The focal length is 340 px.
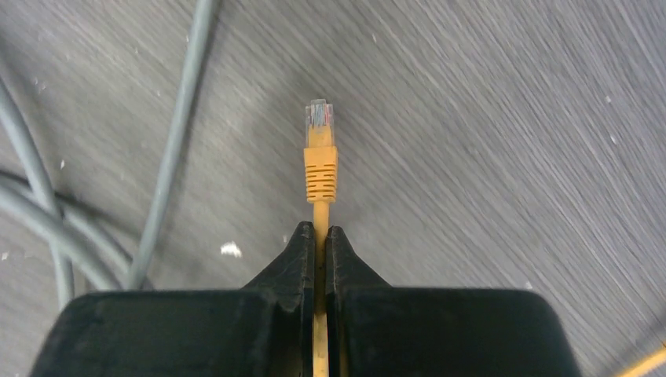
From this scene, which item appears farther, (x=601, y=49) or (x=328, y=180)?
(x=601, y=49)

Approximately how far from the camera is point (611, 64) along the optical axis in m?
0.163

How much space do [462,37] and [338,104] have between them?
0.208 ft

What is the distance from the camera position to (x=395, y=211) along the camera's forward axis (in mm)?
175

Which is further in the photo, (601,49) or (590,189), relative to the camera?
(590,189)

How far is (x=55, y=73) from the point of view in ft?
0.449

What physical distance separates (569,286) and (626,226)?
4.7cm

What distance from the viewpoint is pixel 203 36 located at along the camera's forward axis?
0.139m

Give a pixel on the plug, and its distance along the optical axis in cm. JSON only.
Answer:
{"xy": [320, 149], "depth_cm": 13.0}

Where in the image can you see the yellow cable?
(319, 210)

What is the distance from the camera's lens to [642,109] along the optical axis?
173mm

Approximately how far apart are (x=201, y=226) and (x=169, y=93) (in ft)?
0.205

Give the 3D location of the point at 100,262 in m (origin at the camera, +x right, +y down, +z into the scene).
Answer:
(-0.111, 0.034, 0.163)

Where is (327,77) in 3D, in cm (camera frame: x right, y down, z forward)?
(0.0, -5.1, 15.0)

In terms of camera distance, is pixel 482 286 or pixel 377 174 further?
pixel 482 286

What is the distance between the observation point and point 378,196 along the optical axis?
0.171 meters

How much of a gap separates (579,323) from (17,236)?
316mm

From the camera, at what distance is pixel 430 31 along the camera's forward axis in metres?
0.149

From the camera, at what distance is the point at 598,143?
0.176 meters
